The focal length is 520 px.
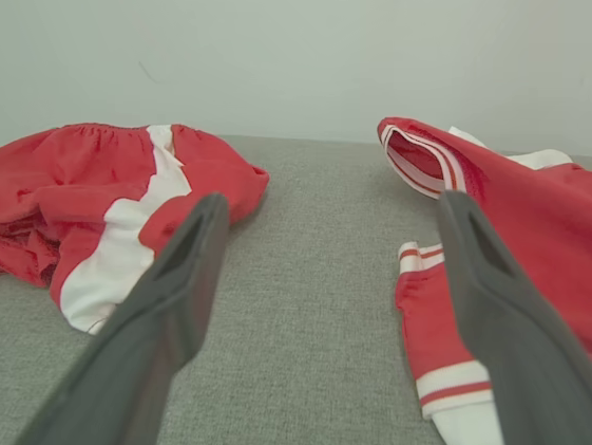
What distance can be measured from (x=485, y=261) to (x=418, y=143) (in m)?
0.257

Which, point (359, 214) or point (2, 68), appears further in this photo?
point (2, 68)

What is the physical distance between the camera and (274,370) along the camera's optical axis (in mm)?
258

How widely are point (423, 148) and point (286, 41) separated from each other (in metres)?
0.356

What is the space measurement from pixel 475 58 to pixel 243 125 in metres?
0.311

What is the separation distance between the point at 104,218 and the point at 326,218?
14.8cm

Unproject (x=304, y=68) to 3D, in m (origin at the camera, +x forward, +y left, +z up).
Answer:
(0.639, -0.011, 0.197)

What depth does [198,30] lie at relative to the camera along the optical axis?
635 millimetres

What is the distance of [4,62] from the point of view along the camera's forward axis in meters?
0.689

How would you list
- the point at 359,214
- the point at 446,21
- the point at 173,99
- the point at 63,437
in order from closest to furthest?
the point at 63,437, the point at 359,214, the point at 446,21, the point at 173,99

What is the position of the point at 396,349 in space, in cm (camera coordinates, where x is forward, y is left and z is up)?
(26.3, -5.2, -6.6)

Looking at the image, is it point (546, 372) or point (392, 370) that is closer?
point (546, 372)

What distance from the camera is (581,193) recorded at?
0.269 metres

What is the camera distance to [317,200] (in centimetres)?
38.9

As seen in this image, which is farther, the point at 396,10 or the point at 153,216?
the point at 396,10

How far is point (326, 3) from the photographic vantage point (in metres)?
0.599

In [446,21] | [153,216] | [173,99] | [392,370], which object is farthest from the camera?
[173,99]

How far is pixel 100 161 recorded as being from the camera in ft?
1.365

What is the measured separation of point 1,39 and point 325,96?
43.7 centimetres

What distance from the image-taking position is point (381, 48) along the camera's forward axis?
0.614m

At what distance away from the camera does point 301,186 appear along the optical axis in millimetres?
412

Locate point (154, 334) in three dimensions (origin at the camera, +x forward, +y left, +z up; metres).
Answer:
(0.079, 0.021, -0.017)

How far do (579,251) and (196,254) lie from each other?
24.6cm
